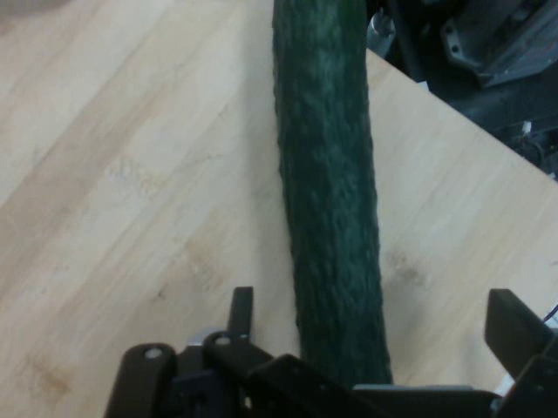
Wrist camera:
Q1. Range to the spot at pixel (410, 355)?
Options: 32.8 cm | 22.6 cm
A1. 22.6 cm

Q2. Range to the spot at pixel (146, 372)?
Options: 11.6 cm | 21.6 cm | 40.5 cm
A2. 11.6 cm

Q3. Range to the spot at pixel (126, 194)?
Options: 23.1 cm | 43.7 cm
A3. 23.1 cm

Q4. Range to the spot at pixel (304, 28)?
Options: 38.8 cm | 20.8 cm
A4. 20.8 cm

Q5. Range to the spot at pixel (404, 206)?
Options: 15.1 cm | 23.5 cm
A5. 23.5 cm

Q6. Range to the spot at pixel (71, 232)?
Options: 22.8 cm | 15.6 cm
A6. 22.8 cm

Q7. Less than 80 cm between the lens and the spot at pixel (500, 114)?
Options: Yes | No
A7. Yes

